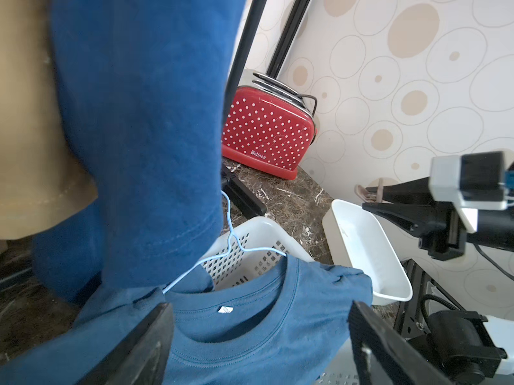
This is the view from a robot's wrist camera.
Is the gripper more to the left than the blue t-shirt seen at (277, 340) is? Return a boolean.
True
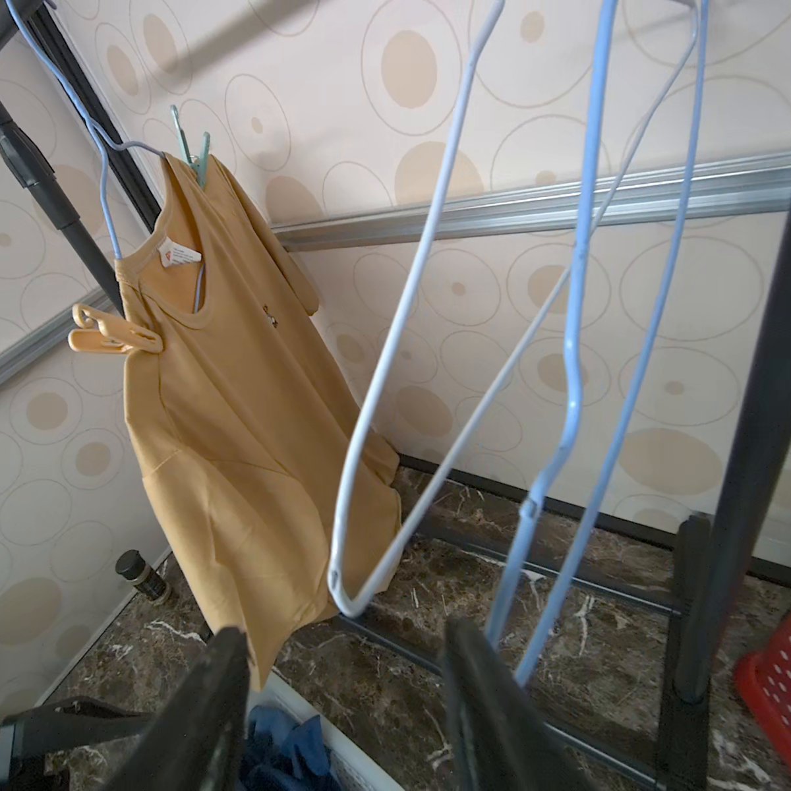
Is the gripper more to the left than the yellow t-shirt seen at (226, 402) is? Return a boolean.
False
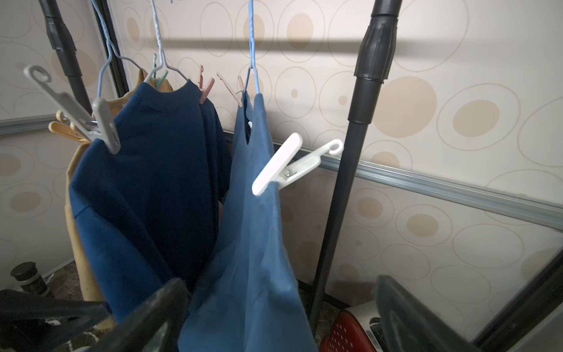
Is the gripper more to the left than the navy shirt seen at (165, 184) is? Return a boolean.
False
